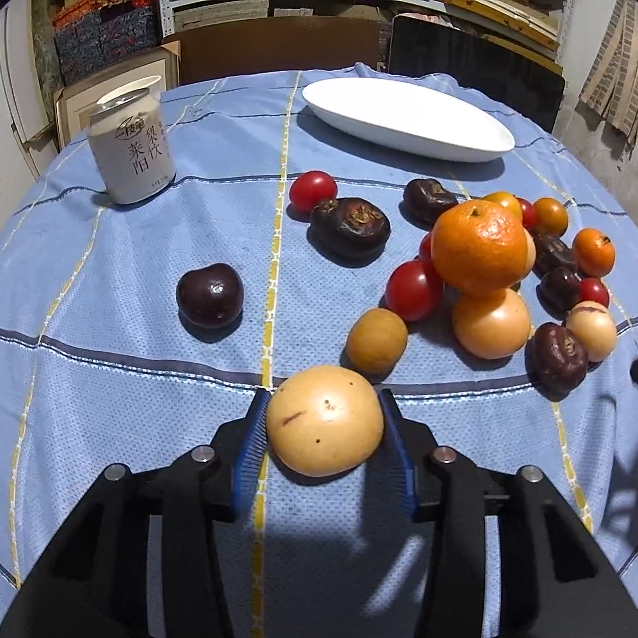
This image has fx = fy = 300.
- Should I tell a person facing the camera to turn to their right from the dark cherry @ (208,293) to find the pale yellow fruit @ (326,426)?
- no
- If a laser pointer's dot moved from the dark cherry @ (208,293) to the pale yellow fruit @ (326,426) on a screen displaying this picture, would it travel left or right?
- right
